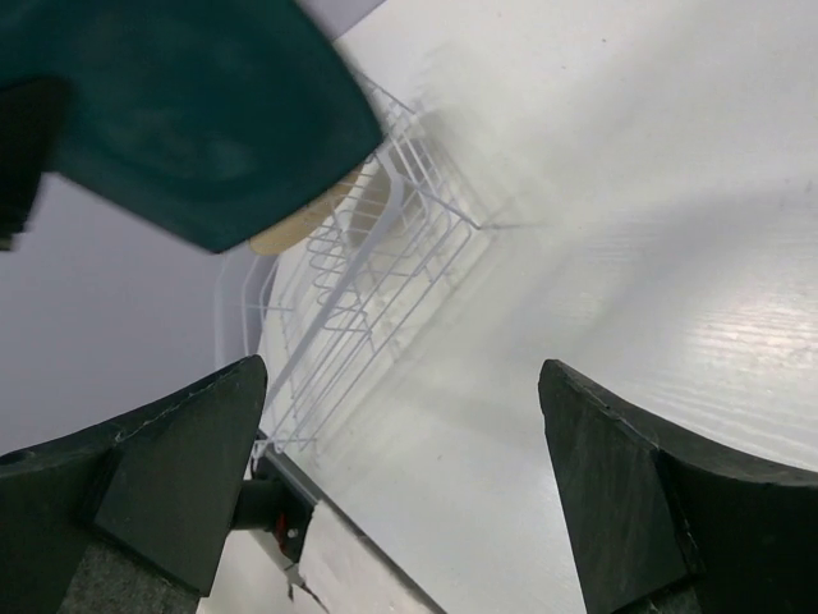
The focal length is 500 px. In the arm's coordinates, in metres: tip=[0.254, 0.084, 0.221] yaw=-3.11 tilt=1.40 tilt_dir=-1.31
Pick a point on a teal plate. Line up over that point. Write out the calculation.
Teal plate: at (193, 115)
Going straight down, the gripper lands at: (726, 436)
Gap right in the image ≈ -0.123 m
Gap up in the image ≈ 0.161 m
Image right, in the arm's axes = (cos(yaw), sin(yaw)) = (cos(-3.11), sin(-3.11)) = (-1.000, -0.032)
Image up, in the arm's axes = (-sin(yaw), cos(yaw)) = (0.032, -1.000)
Move = gap right × image right + gap up × image up = -0.123 × (-1.000, -0.032) + 0.161 × (0.032, -1.000) = (0.128, -0.157) m
New position = tip + move = (0.254, 0.084) + (0.128, -0.157) = (0.382, -0.073) m
Distance to move = √(0.128² + (-0.157)²) = 0.203 m
Lined up before moving (within 0.02 m)? 0.203 ≥ 0.02, so no
